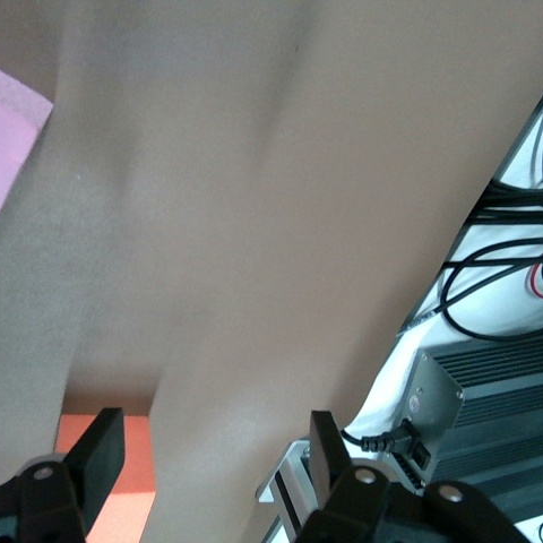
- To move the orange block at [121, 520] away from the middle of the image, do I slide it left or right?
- left
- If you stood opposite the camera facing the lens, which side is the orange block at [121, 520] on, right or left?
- right
